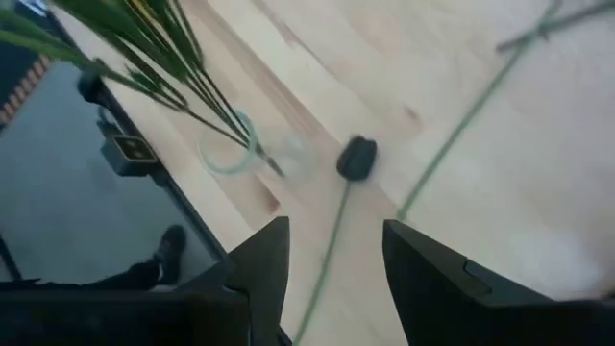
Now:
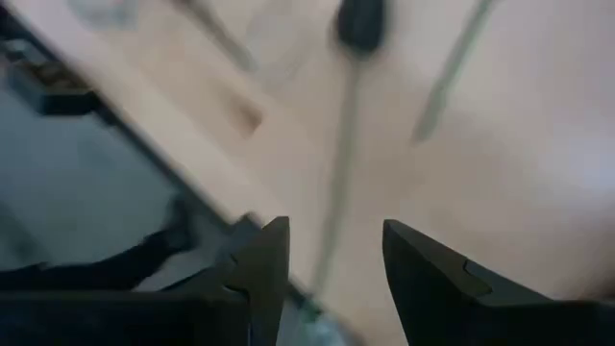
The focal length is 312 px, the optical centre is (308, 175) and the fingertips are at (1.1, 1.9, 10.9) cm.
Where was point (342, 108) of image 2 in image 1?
[337, 210]
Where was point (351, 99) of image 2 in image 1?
[343, 205]
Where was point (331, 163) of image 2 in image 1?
[324, 246]
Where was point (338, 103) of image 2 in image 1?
[334, 206]
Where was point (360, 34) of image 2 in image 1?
[354, 169]
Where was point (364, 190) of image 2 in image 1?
[346, 268]
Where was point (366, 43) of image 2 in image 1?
[357, 176]
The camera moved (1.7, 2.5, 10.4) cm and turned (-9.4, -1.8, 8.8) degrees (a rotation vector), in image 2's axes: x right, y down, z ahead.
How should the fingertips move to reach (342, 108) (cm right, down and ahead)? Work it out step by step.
Same point in image 1: (337, 210)
Lens distortion: small
Corrected for the turn = (337, 210) rotated by (9.4, 1.8, -8.8) degrees = (348, 153)
Shift in y = 153 - 108 = 45 px
Pixels from centre = 153 - 175 = -22 px
Depth = (focal length * move down - pixels from centre * move ahead) / shift = (312 * 2.5 - (-22) * 10.4) / 45 = (780 - (-228.8)) / 45 = 1008.8 / 45 = 22.4 cm
Right of the camera = (x - centre x) * depth / focal length = (342 - 308) * 22.4 / 312 = 2.4 cm
Down from the camera = (y - centre y) * depth / focal length = (108 - 175) * 22.4 / 312 = -4.8 cm
Offset = (right, down, depth) - fingertips = (2.4, -4.8, 22.4) - (1.1, 1.9, 10.9) = (1.3, -6.7, 11.5) cm
Between the fingers? no
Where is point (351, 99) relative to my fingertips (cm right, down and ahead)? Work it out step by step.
Same point in image 1: (343, 205)
Lens distortion: small
Corrected for the turn = (343, 205) rotated by (9.4, 1.8, -8.8) degrees = (353, 147)
Shift in y = 147 - 99 = 48 px
Pixels from centre = 147 - 175 = -28 px
Depth = (focal length * move down - pixels from centre * move ahead) / shift = (312 * 2.5 - (-28) * 10.4) / 48 = (780 - (-291.2)) / 48 = 1071.2 / 48 = 22.3 cm
Right of the camera = (x - centre x) * depth / focal length = (351 - 308) * 22.3 / 312 = 3.1 cm
Down from the camera = (y - centre y) * depth / focal length = (99 - 175) * 22.3 / 312 = -5.4 cm
Offset = (right, down, depth) - fingertips = (3.1, -5.4, 22.3) - (1.1, 1.9, 10.9) = (2.0, -7.3, 11.4) cm
Between the fingers? no
